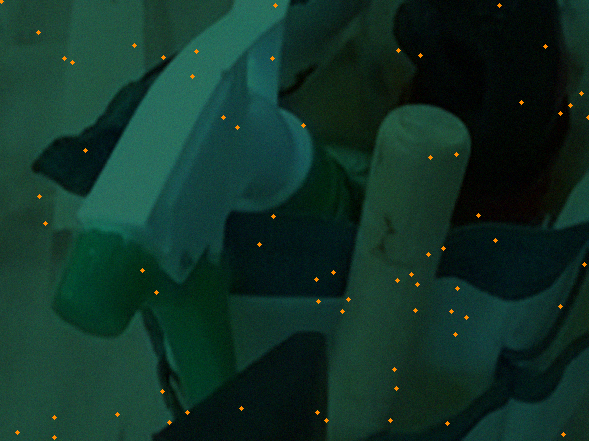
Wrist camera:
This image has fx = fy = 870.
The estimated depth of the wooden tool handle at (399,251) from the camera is 0.179 m.
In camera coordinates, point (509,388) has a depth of 0.218 m.
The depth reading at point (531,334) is 0.211 m.
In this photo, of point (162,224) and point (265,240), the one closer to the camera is point (162,224).
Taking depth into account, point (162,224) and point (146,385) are 0.202 m apart.
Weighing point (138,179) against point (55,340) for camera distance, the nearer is point (138,179).
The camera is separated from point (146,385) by 0.352 m.
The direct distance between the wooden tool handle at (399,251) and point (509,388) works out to 0.063 m.
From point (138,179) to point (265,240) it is 0.042 m.
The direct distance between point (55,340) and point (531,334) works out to 0.224 m.
